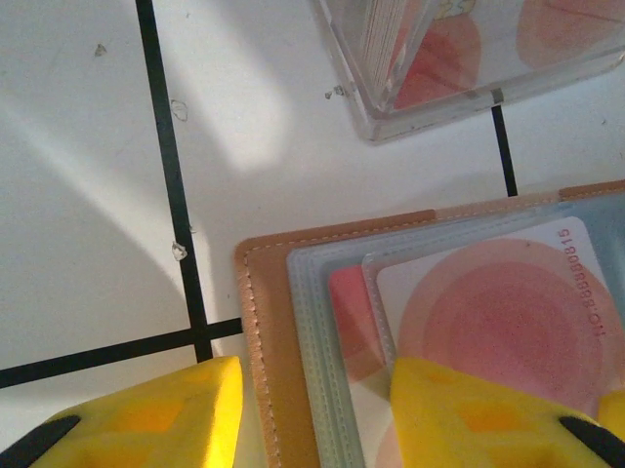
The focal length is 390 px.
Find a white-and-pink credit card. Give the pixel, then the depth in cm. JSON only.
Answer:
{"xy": [488, 313], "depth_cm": 10.0}

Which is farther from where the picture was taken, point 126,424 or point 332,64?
point 332,64

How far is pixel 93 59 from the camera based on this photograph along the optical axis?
92mm

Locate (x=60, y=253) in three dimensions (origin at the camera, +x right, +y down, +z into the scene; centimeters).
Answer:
(-5.7, 0.4, 8.8)

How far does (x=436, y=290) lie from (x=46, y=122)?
0.335 feet

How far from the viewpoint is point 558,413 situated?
0.213ft

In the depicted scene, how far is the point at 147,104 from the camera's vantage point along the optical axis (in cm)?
9.4

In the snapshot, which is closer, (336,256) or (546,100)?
(336,256)

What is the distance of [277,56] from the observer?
104mm

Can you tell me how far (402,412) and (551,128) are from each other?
104mm

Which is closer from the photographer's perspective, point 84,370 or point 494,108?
point 84,370

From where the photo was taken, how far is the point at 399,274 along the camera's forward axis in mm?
99

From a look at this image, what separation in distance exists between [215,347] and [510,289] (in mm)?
78

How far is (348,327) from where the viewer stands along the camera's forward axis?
95mm

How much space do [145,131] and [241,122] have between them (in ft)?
0.077

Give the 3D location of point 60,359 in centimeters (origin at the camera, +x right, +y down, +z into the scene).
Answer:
(-5.7, 2.8, 8.7)

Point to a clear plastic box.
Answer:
(430, 109)

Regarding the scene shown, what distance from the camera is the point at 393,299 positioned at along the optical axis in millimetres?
97

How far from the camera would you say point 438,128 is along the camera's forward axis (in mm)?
116
